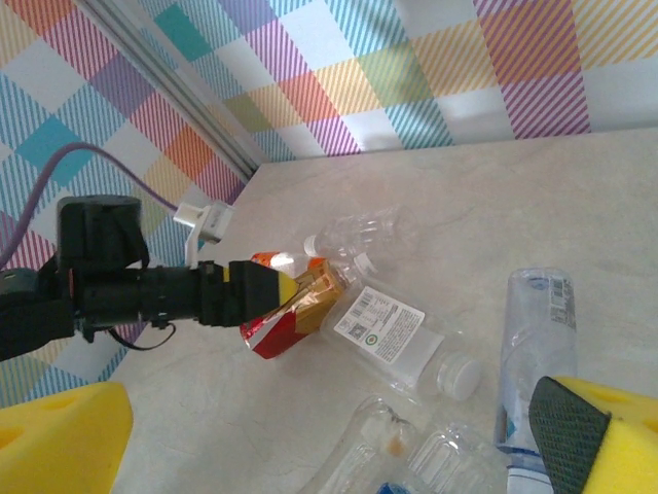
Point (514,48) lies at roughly 44 cm from the camera.
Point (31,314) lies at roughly 32 cm from the camera.
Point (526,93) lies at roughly 48 cm from the camera.
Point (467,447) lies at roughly 34 cm from the camera.
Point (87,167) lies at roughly 72 cm from the camera.
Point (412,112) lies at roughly 59 cm from the camera.
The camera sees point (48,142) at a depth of 68 cm.
